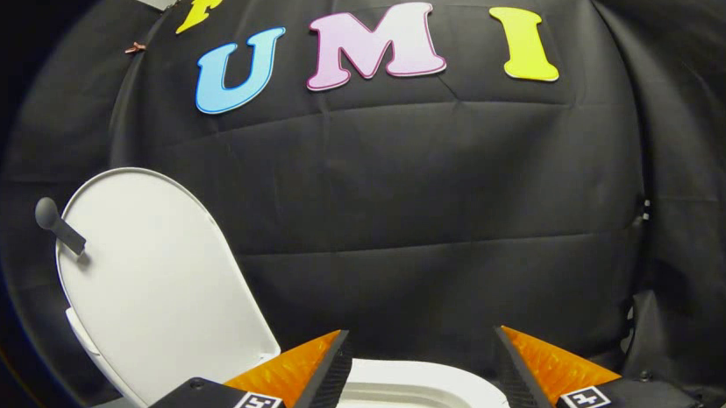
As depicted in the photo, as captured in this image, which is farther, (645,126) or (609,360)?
(609,360)

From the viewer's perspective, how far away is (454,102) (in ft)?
1.987

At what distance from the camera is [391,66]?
61.9 centimetres

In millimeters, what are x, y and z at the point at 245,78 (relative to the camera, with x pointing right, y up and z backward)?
(-351, 399, -670)

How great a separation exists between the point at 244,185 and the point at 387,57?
1.713 feet

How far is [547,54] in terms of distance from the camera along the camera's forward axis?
0.542 m

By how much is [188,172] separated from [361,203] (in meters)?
0.564

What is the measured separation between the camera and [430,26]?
592 millimetres

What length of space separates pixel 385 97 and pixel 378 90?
0.093ft

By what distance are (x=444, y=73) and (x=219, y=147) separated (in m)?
0.634

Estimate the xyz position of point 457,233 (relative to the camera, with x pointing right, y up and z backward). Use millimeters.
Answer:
(222, -80, -643)

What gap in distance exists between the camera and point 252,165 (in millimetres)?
701

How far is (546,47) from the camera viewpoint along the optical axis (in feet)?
1.769

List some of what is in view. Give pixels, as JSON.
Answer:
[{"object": "small handle", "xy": [57, 224]}]

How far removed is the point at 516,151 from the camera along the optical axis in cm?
59.2

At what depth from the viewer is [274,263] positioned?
0.722 metres
